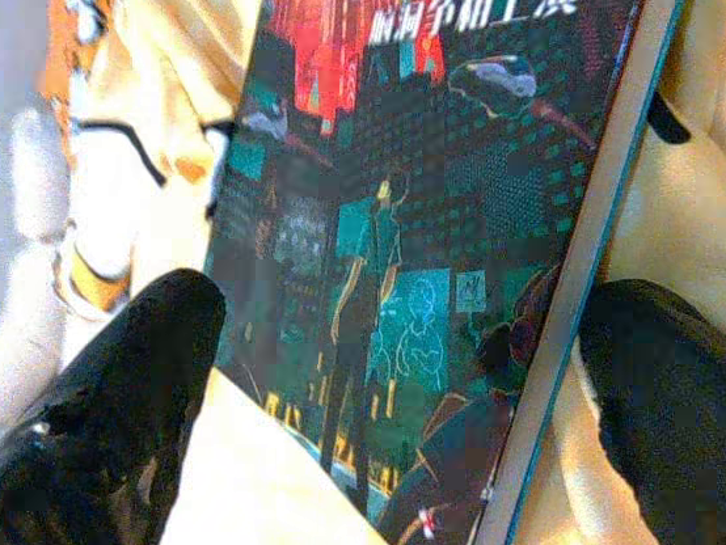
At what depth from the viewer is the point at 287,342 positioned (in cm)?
16.9

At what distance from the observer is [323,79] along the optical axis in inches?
6.22

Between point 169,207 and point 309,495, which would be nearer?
point 309,495

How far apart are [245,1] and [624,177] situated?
18.0 centimetres

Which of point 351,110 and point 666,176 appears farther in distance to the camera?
point 351,110

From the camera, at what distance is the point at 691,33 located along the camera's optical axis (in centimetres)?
9.4

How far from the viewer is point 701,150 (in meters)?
0.09

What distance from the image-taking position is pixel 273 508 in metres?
0.19

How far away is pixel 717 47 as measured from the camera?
0.09m

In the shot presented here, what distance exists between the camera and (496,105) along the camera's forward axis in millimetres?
104

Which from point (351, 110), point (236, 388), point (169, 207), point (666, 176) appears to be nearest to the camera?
point (666, 176)

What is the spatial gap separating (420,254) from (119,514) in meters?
0.07

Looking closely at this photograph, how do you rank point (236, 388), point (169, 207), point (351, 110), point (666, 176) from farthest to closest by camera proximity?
point (169, 207), point (236, 388), point (351, 110), point (666, 176)

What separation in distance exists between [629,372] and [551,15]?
67 mm

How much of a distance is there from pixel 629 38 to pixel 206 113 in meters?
0.17

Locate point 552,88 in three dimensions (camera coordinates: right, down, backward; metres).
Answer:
(0.035, -0.034, -0.096)

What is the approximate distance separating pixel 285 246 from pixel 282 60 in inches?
2.56

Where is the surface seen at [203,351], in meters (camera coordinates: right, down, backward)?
(-0.027, 0.013, -0.089)

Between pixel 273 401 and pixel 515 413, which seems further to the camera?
pixel 273 401

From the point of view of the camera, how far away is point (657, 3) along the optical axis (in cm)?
8.6

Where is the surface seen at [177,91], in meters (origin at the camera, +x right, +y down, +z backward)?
(-0.079, -0.077, -0.221)

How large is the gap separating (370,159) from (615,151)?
63 millimetres

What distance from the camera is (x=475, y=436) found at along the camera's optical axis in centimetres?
10.6
